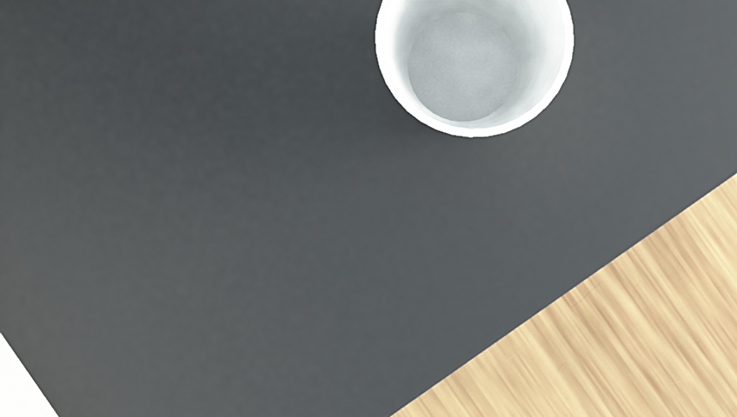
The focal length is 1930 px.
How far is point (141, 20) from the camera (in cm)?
89.4
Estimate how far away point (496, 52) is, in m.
0.889
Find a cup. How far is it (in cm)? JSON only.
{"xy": [474, 60], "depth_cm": 88.9}
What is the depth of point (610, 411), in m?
1.560
